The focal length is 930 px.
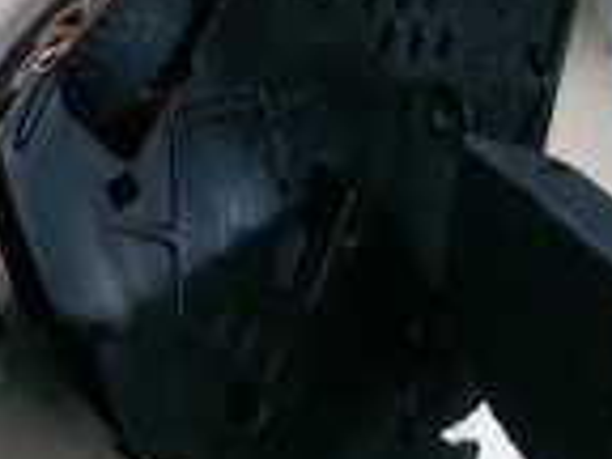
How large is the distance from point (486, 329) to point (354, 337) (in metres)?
0.01

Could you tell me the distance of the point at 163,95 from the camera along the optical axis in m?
0.09

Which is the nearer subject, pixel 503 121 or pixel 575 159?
pixel 503 121

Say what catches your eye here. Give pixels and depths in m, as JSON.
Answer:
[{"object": "upturned black toy car", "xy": [299, 61], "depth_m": 0.095}]

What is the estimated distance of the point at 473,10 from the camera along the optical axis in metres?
0.11

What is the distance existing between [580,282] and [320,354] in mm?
26

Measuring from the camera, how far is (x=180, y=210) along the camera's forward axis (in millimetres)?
85

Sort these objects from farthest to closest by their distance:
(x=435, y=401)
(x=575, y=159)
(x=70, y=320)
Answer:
1. (x=575, y=159)
2. (x=435, y=401)
3. (x=70, y=320)

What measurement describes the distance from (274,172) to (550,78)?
0.151ft

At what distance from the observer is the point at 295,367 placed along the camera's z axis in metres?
0.09

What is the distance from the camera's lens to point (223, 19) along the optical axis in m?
0.09

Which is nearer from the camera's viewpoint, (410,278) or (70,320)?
(70,320)

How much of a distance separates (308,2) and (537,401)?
44 millimetres

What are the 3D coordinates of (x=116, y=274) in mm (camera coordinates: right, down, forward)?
(-17, 4, 81)

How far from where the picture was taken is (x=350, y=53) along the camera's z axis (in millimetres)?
99

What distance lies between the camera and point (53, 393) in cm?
11.3

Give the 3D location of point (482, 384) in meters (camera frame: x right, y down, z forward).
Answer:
(0.016, 0.014, 0.093)

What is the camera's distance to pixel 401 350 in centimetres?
9.8
